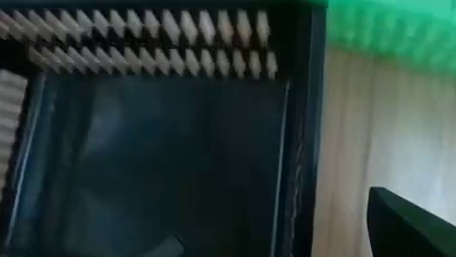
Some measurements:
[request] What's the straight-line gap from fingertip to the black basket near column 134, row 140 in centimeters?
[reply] 10.2
